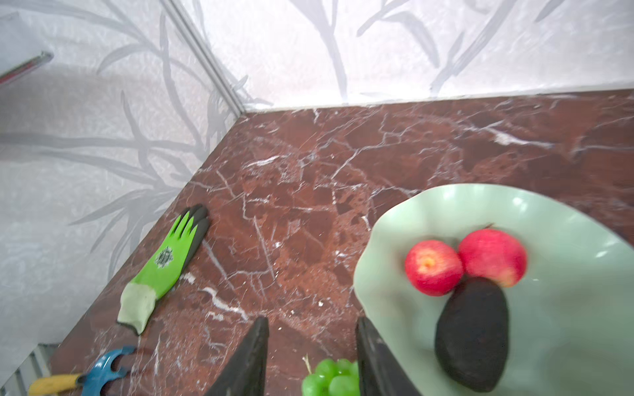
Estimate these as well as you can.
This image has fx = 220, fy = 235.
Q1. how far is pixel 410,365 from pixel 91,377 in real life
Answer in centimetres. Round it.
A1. roughly 49 centimetres

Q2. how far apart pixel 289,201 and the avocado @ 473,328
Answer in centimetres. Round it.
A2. roughly 32 centimetres

